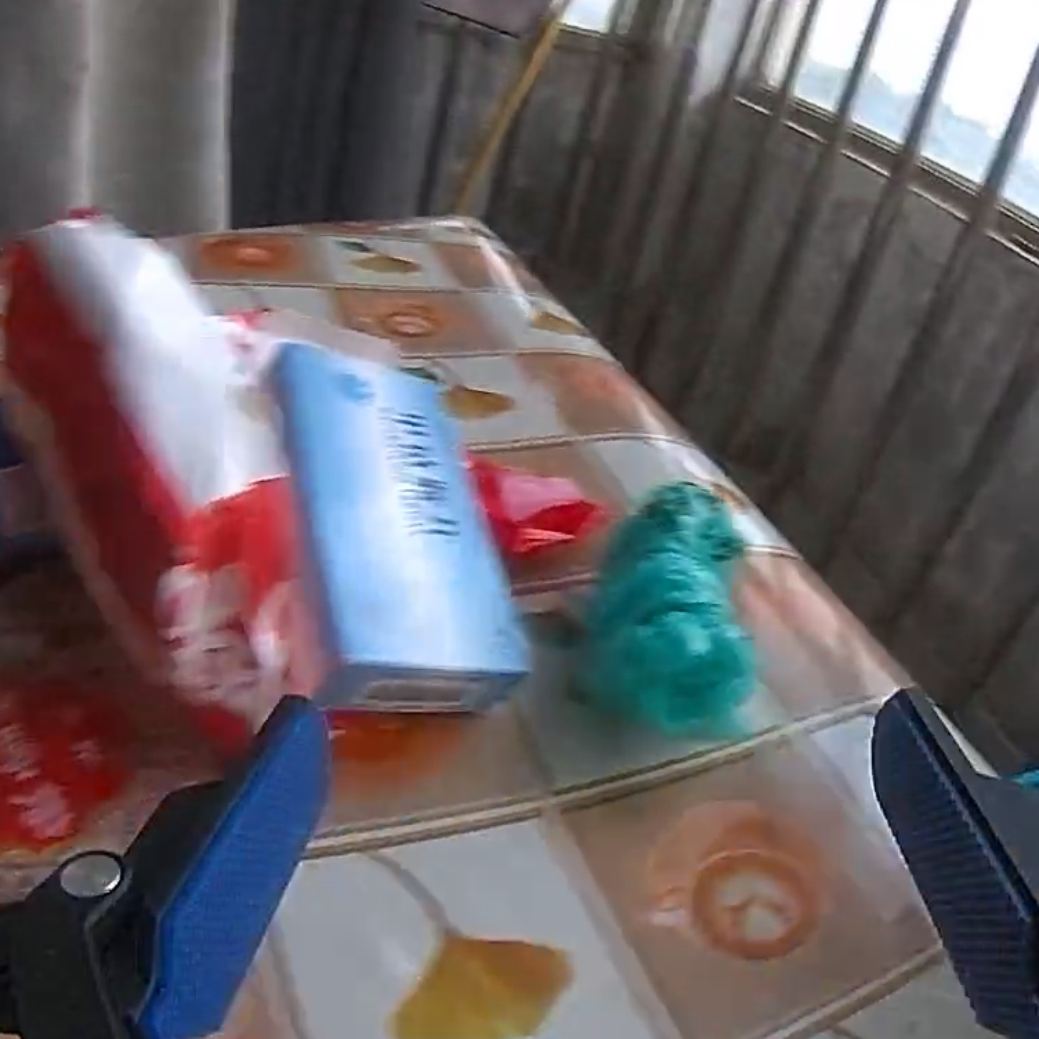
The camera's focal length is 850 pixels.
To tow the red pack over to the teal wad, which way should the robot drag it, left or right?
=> right
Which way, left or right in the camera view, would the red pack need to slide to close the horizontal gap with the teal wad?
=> right
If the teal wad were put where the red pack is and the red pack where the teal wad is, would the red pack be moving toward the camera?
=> no
